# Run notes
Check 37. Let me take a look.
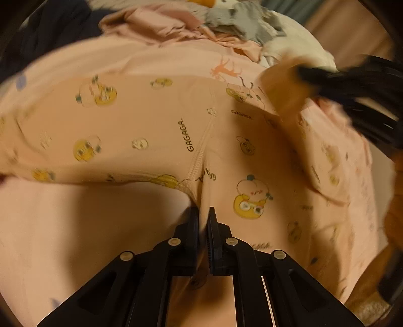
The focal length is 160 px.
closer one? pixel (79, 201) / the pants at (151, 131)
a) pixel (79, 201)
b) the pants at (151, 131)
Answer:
a)
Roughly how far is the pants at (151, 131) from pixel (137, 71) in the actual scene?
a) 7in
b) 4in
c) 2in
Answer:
b)
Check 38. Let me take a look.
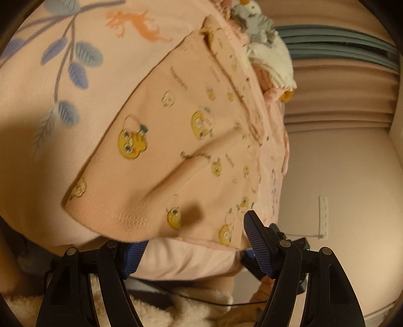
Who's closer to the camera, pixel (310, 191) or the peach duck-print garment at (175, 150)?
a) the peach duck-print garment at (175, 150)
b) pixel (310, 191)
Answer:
a)
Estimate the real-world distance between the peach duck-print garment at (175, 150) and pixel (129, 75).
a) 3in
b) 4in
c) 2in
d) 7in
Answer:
a)
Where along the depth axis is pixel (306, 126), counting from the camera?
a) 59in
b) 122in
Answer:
a)
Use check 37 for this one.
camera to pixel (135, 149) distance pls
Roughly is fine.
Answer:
5in
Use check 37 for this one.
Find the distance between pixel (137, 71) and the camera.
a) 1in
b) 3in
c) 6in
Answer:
c)
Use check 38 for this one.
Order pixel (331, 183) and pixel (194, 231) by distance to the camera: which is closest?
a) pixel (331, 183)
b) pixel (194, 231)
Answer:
b)
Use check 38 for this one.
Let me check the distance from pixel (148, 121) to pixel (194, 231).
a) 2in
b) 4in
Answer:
b)
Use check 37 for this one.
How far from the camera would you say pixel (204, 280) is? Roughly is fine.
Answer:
4in
